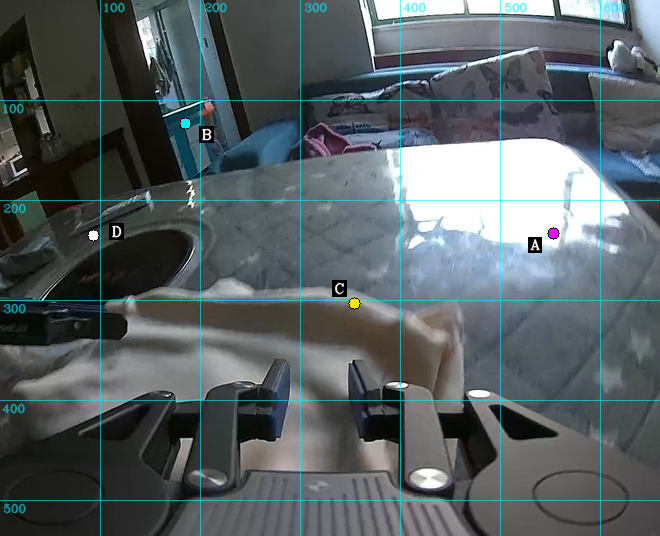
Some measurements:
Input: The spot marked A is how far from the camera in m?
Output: ~0.293 metres.
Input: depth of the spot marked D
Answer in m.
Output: ~0.556 metres.
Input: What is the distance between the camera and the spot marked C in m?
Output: ~0.221 metres.
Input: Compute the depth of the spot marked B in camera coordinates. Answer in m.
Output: ~3.037 metres.
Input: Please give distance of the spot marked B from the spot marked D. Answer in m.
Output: ~2.916 metres.
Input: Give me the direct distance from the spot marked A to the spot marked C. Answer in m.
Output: ~0.206 metres.
